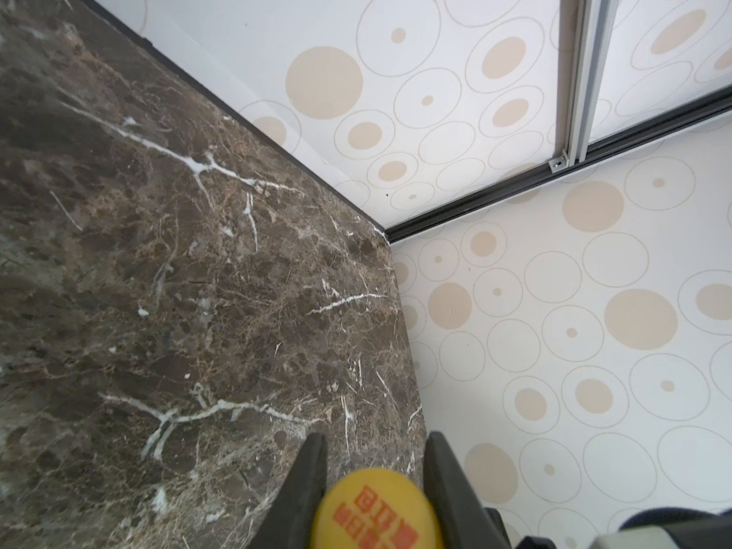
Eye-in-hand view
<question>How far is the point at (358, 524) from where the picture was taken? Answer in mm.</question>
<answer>68 mm</answer>
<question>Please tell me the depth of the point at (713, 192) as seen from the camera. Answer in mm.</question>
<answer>538 mm</answer>
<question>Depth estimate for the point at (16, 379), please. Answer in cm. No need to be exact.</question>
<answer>17 cm</answer>
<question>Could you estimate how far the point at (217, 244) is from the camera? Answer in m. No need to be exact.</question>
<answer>0.31 m</answer>
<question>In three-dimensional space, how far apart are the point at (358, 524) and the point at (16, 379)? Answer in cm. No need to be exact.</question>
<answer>21 cm</answer>
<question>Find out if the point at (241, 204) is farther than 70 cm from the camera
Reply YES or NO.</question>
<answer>NO</answer>
